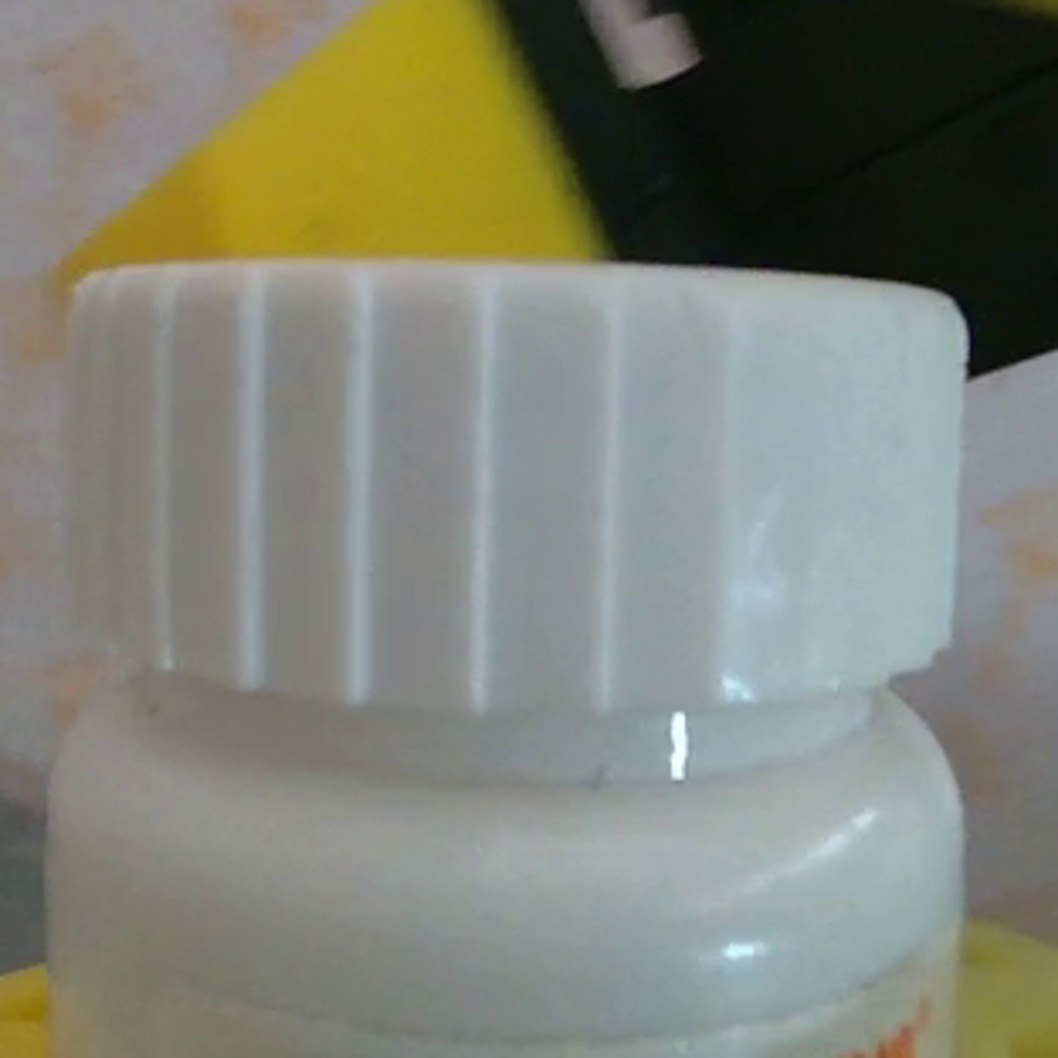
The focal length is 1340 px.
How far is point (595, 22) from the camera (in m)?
0.145
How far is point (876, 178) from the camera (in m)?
0.137
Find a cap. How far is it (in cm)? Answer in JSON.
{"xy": [520, 486], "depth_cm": 4.6}
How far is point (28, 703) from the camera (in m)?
0.720
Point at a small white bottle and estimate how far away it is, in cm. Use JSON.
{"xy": [500, 944], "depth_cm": 4.8}
